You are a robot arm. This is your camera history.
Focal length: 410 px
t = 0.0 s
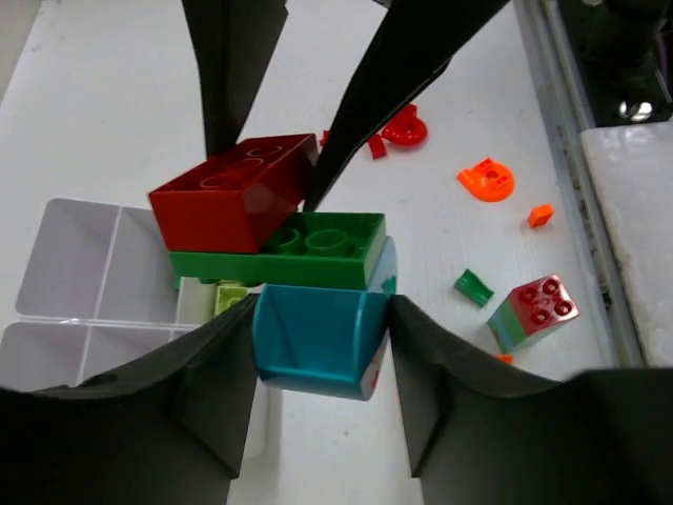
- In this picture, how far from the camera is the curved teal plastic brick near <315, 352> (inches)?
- 5 inches
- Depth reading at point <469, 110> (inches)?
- 18 inches
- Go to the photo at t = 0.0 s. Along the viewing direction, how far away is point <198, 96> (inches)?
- 20 inches
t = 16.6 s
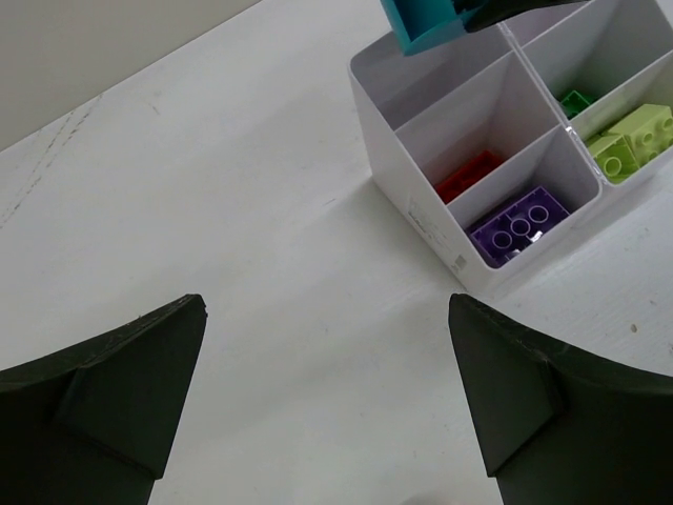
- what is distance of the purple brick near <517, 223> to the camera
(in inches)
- 11 inches
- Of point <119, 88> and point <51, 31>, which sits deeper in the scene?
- Point <119, 88>
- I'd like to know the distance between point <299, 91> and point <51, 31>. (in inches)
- 9 inches
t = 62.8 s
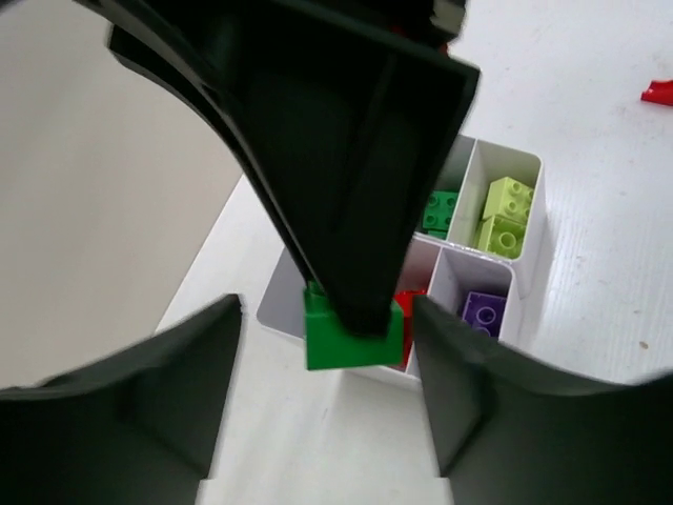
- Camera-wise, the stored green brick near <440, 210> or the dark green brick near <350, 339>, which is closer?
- The dark green brick
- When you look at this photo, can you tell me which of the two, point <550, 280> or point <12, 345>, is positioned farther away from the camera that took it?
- Point <12, 345>
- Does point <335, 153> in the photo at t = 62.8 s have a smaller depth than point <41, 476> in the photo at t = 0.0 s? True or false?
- False
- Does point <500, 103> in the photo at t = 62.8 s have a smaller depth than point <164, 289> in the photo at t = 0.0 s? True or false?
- False
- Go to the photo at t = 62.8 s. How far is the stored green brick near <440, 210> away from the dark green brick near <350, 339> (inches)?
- 9 inches
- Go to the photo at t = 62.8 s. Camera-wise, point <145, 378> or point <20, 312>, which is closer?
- Point <145, 378>
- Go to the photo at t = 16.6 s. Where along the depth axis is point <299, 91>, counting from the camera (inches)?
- 16 inches
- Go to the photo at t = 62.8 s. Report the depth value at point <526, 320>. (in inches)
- 13 inches
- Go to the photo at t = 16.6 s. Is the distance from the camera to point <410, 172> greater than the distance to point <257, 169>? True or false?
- False
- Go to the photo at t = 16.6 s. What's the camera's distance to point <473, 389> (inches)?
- 5 inches
